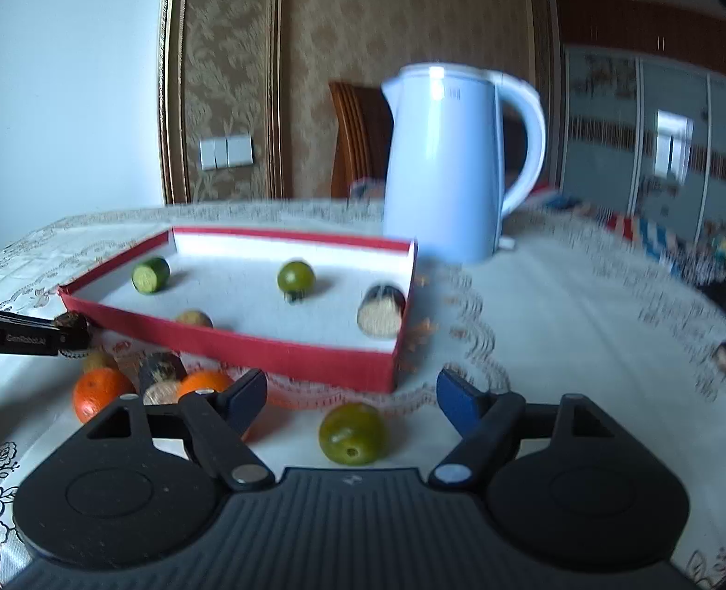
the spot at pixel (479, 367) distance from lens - 9 inches.
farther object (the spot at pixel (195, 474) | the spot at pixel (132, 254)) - The spot at pixel (132, 254).
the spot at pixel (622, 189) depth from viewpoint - 99 inches.
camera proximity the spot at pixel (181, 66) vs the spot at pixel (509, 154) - The spot at pixel (181, 66).
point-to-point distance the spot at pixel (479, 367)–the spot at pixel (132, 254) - 15 inches.
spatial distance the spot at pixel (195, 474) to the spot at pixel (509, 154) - 91 inches.
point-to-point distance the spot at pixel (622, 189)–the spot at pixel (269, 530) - 145 inches.
